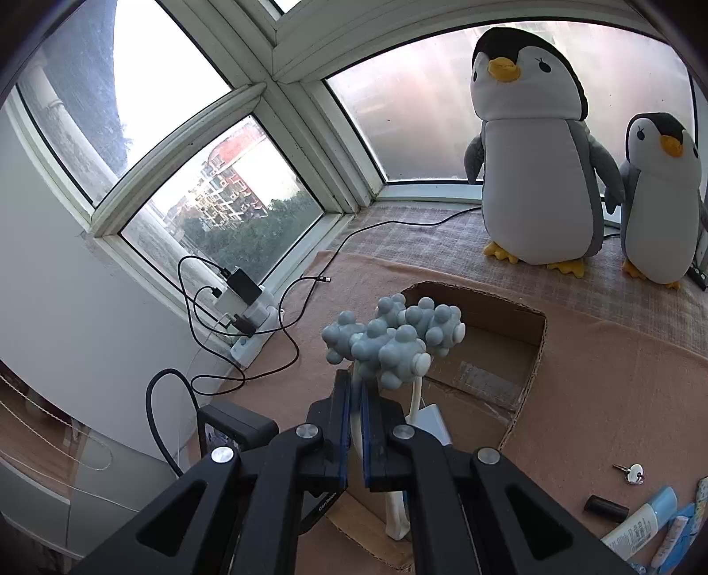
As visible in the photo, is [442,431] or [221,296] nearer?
[442,431]

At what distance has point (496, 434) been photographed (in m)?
0.221

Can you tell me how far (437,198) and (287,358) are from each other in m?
0.403

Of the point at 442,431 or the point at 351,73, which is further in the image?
the point at 351,73

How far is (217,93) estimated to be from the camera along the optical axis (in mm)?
371

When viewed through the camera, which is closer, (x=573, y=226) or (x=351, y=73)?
(x=573, y=226)

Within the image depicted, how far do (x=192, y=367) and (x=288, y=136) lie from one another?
0.495 m

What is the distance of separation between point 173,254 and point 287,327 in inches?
10.55

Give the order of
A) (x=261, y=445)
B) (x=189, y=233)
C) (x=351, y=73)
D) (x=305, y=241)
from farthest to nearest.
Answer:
(x=305, y=241)
(x=189, y=233)
(x=351, y=73)
(x=261, y=445)

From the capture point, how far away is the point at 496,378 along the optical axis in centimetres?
25.4

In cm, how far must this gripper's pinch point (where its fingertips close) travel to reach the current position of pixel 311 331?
32.7

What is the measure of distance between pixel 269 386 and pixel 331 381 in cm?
12.3

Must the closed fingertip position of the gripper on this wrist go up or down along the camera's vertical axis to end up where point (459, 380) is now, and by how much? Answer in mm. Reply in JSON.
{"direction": "down", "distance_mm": 42}

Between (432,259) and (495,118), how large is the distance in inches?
9.49

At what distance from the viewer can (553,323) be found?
25.6cm

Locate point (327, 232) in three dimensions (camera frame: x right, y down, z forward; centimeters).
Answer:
(-6.3, -17.2, 60.8)

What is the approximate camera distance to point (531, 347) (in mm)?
250

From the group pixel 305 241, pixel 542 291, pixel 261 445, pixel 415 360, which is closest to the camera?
pixel 415 360

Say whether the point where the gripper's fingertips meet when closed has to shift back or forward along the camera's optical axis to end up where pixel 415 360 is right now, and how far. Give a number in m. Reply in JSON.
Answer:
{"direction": "back", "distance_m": 0.036}

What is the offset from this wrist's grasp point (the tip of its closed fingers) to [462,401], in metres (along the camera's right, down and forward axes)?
(0.111, 0.062, 0.131)

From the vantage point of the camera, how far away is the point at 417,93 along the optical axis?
13.42 inches

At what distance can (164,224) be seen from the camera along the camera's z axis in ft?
1.318

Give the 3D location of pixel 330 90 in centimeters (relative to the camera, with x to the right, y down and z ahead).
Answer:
(-5.0, -43.4, 41.6)

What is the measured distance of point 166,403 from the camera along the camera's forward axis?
395 mm

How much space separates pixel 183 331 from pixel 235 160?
348 mm

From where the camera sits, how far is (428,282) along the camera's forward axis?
30.2cm

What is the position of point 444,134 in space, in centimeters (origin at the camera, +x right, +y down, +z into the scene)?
(15.4, -30.2, 38.9)
